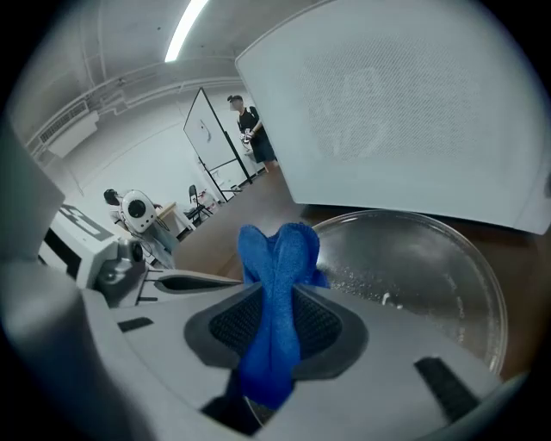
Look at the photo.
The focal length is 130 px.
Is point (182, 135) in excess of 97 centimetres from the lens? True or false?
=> true
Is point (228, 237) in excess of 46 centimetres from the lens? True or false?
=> false
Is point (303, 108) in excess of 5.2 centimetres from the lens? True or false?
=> true
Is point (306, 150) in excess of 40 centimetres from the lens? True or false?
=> false
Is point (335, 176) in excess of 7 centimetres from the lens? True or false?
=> true
